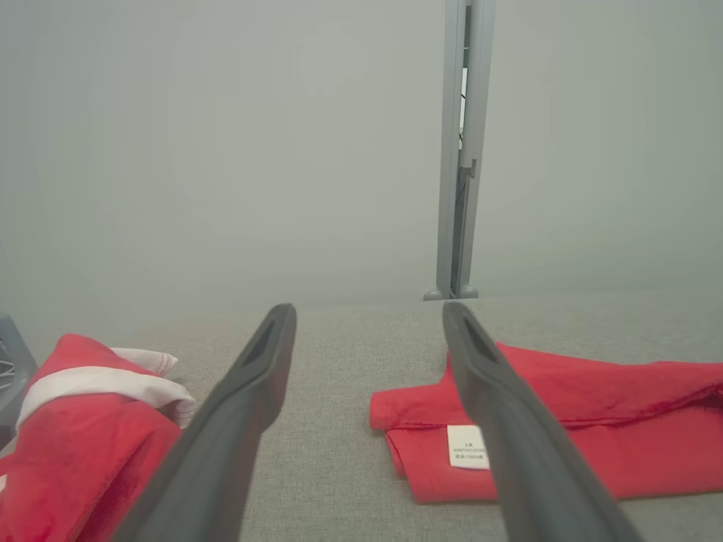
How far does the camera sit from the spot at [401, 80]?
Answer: The depth is 596 mm.
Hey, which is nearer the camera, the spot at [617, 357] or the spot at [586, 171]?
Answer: the spot at [617, 357]
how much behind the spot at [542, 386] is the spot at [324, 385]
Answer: 73 mm farther.
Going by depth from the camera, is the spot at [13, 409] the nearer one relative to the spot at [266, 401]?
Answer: No.
